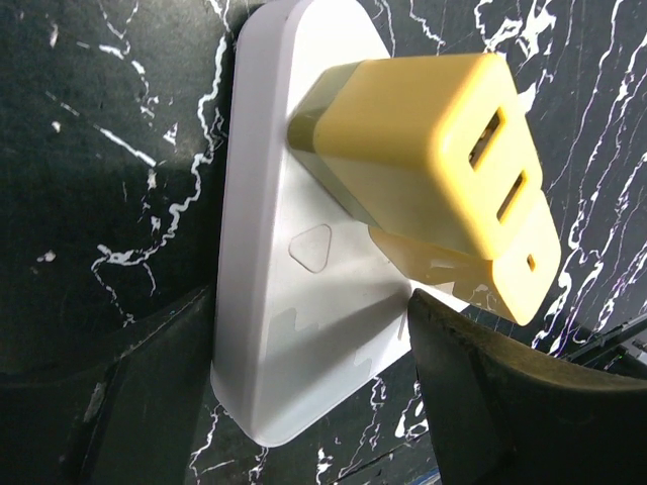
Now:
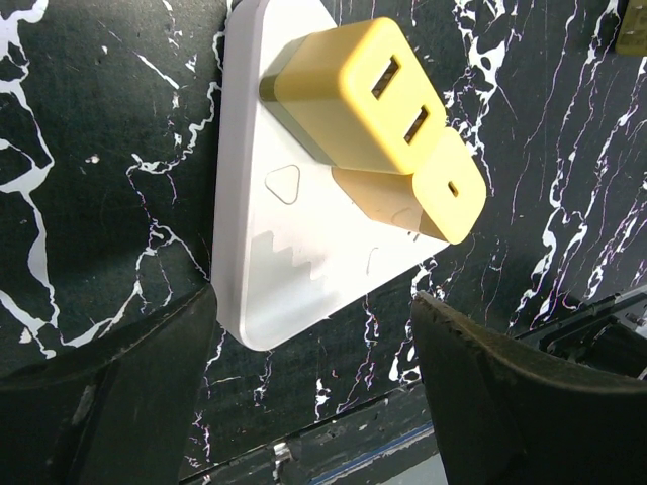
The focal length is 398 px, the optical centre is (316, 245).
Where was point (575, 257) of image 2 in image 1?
[589, 293]
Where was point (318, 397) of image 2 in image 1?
[320, 466]
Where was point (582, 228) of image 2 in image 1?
[598, 266]
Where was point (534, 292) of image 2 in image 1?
[546, 333]
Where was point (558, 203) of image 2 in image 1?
[577, 244]
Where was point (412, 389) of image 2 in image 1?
[418, 440]
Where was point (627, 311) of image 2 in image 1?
[634, 338]
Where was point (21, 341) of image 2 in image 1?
out of view
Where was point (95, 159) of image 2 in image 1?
[50, 256]
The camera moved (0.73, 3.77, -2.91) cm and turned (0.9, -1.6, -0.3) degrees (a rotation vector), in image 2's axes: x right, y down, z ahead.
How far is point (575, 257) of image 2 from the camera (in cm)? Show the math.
Match in image 1: (589, 293)
Lens distortion: small
Corrected for the turn = (589, 293) rotated by (-0.9, 1.6, 0.3) degrees = (606, 302)
Shift in y = 302 - 257 = 45 px
Pixels from centre = 302 - 245 = 57 px
Depth = (focal length * move down - pixels from centre * move ahead) / shift = (398 * 3.77 - 57 * (-2.91)) / 45 = (1500.46 - (-165.87)) / 45 = 1666.33 / 45 = 37.0 cm
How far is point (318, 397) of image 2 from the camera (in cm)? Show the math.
Match in image 1: (320, 466)
Lens distortion: small
Corrected for the turn = (320, 466) rotated by (-0.9, 1.6, 0.3) degrees = (330, 474)
Shift in y = 474 - 397 = 77 px
Pixels from centre = 474 - 245 = 229 px
Depth = (focal length * move down - pixels from centre * move ahead) / shift = (398 * 3.77 - 229 * (-2.91)) / 77 = (1500.46 - (-666.39)) / 77 = 2166.85 / 77 = 28.1 cm
